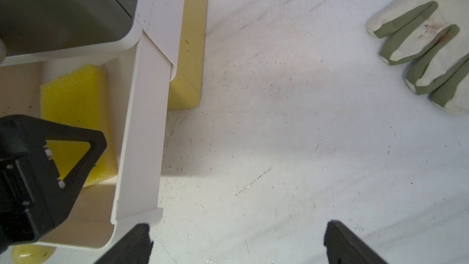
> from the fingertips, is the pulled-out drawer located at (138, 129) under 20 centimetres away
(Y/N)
Y.
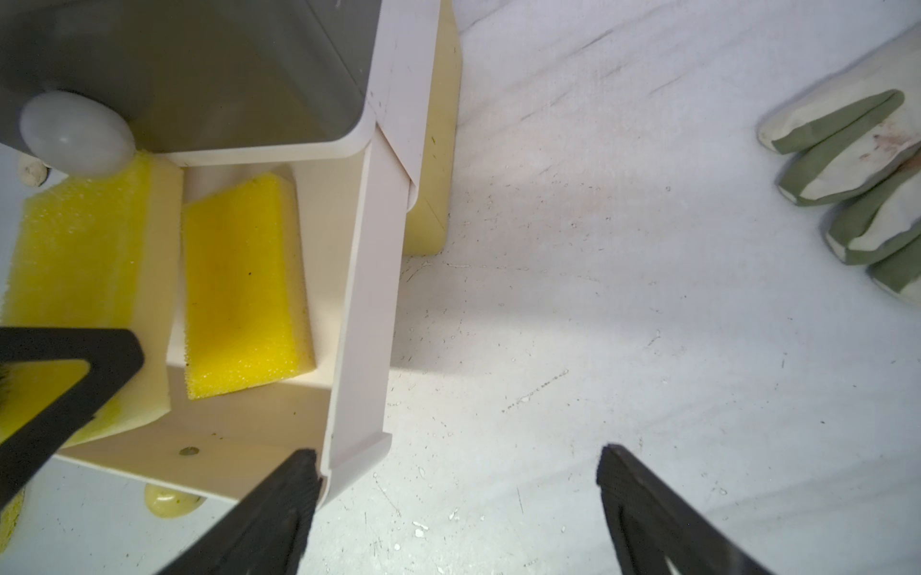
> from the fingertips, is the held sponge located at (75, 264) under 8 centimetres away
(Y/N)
N.
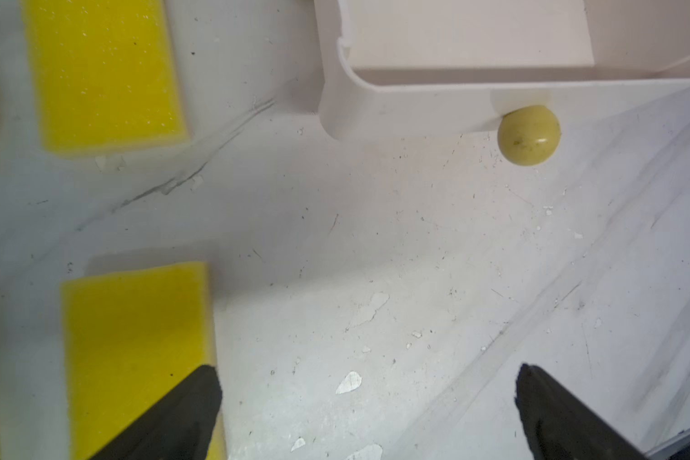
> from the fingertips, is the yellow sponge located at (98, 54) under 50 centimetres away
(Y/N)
Y.
